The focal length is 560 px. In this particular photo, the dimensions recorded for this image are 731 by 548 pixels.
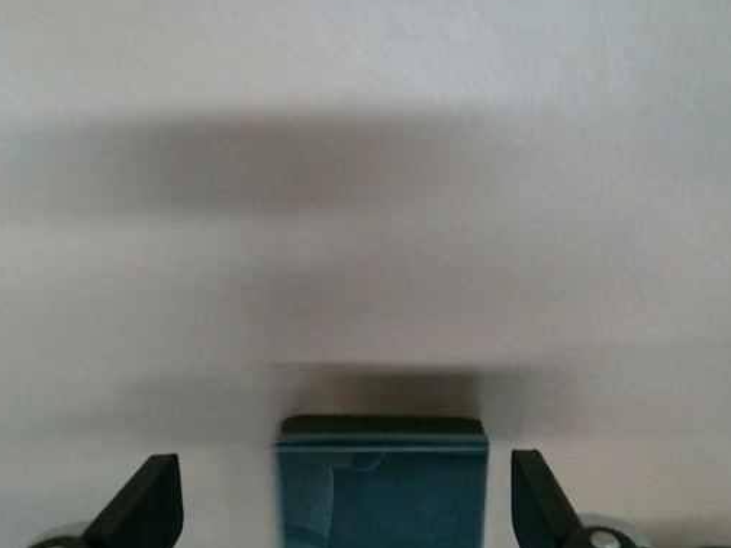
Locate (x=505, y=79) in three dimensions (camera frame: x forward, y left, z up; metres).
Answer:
(0.164, -0.042, 0.058)

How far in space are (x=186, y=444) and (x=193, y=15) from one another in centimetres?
14.3

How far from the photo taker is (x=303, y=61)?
0.539ft

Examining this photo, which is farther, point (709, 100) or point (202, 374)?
point (202, 374)

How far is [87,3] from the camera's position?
6.37 inches

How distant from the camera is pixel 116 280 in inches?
7.33

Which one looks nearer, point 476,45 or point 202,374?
point 476,45

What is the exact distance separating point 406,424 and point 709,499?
117 millimetres

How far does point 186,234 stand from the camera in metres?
0.181

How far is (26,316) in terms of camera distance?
0.191 m

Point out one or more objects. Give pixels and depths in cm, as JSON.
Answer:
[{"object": "phone", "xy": [383, 508], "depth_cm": 19.1}]

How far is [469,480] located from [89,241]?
0.482 feet

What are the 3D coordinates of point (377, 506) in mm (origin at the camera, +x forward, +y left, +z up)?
(191, -4, -79)

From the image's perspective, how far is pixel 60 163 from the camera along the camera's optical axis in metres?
0.176

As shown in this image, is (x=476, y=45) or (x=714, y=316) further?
(x=714, y=316)

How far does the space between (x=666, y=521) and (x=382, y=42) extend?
19.7 centimetres

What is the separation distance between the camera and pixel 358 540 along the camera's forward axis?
7.70 inches

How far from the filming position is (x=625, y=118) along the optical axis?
16.5 cm
